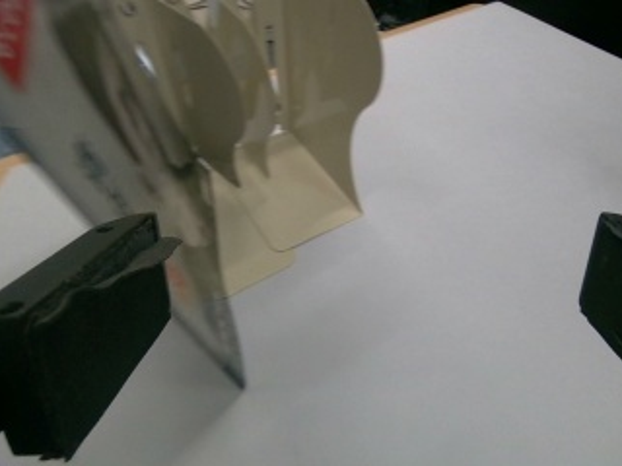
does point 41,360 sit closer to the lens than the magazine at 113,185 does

Yes.

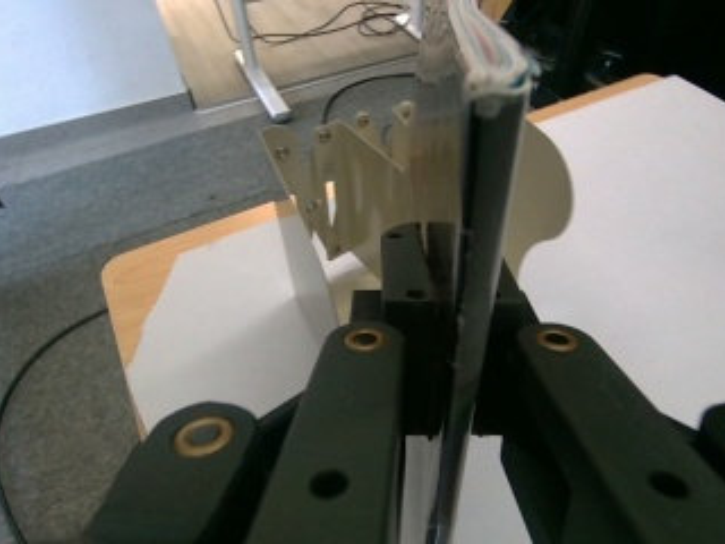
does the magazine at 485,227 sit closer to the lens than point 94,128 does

Yes.

